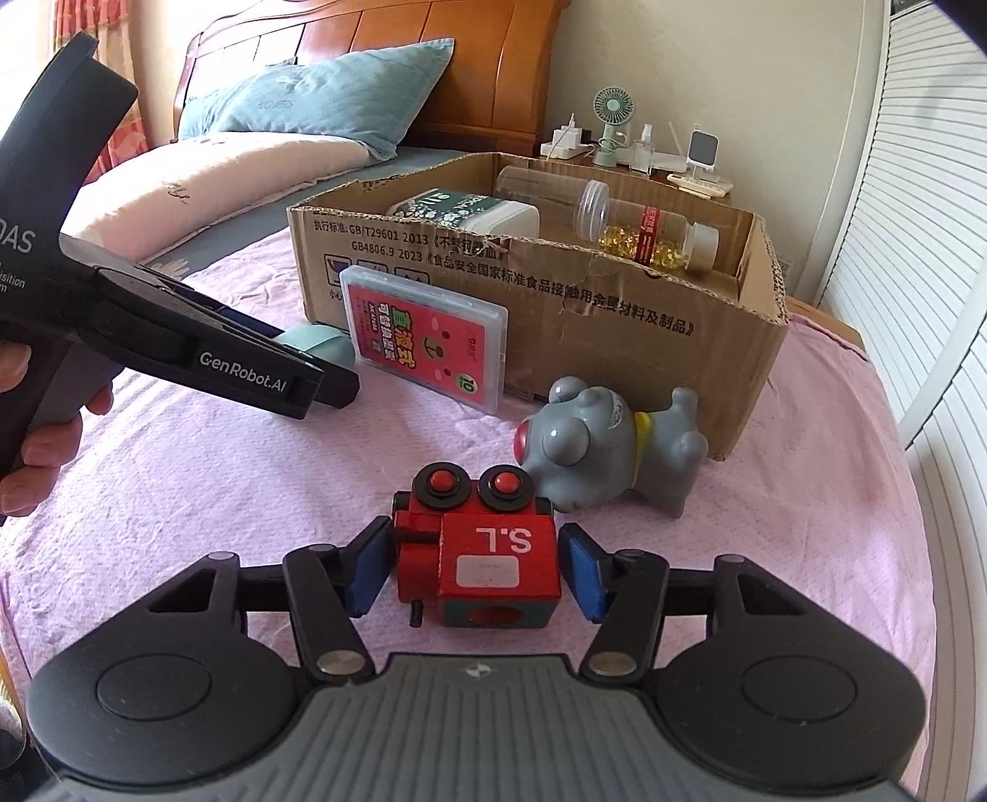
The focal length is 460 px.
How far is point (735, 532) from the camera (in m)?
0.17
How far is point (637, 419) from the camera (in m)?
0.17
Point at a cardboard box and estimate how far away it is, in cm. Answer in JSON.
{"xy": [608, 321], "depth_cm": 17.6}
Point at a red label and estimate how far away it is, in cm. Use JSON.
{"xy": [430, 346], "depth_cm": 20.9}
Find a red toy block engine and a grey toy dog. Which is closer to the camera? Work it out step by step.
Red toy block engine: pixel (478, 549), depth ≈ 12.2 cm
Grey toy dog: pixel (584, 449), depth ≈ 15.8 cm
Depths: 12.2 < 15.8
Closer: red toy block engine
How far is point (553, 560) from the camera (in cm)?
11.9
